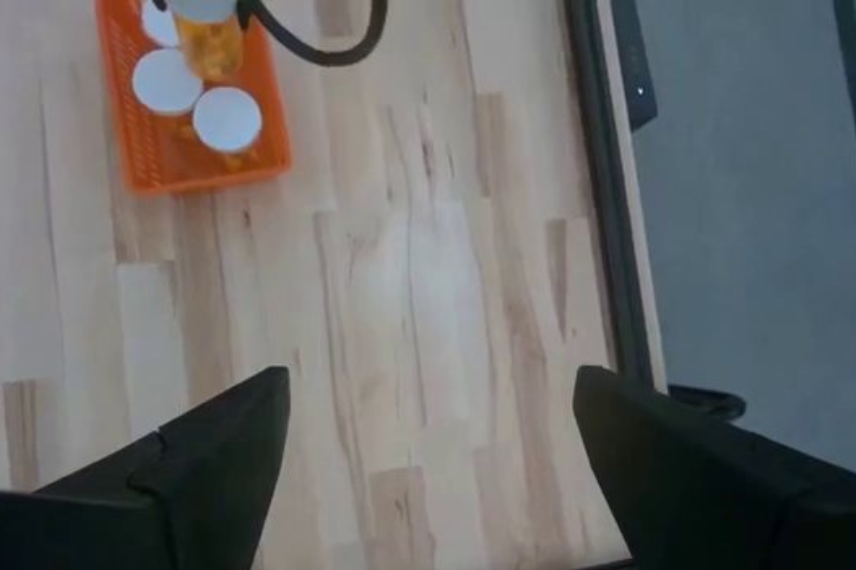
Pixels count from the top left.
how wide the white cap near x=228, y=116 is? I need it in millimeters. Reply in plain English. Around 45 mm, I'd say.
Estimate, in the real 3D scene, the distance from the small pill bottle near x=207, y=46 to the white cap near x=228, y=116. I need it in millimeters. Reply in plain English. roughly 52 mm
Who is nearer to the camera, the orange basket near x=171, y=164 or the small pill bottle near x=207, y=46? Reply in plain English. The small pill bottle is closest.
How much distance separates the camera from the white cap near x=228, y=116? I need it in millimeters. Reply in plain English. It's roughly 356 mm from the lens.
